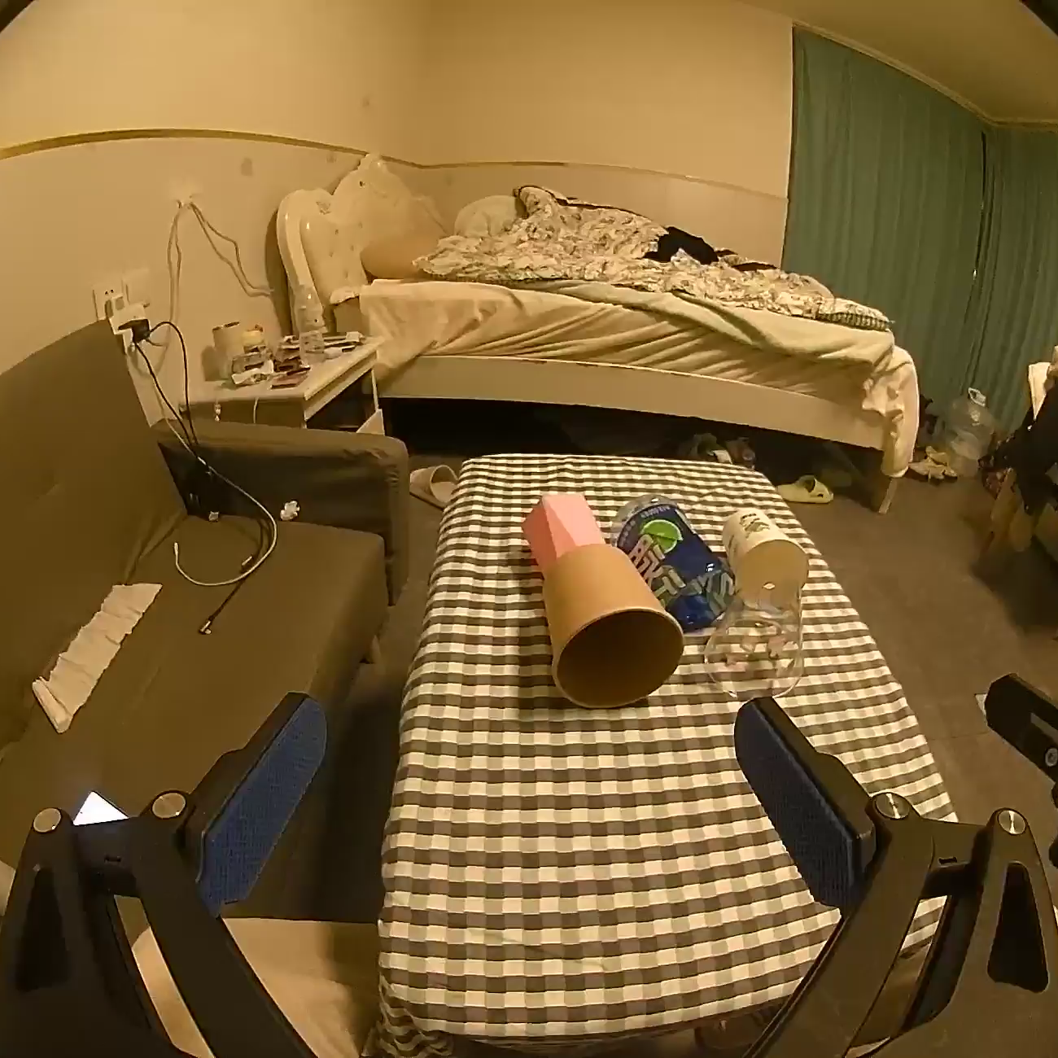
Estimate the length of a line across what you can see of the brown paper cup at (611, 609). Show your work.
True span ≈ 11.5 cm
Edges: (604, 543), (623, 705)
Span in pixels = √((623 - 604)² + (705 - 543)²) = 163 px
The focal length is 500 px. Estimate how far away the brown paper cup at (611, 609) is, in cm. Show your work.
Depth = focal length × true span / span in pixels = 500 × 11.5 / 163 = 35.3 cm
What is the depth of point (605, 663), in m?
0.349
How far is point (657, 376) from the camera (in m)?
1.377
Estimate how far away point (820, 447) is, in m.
1.769
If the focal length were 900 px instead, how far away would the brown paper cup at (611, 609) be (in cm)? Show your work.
Depth = focal length × true span / span in pixels = 900 × 11.5 / 163 = 63.5 cm
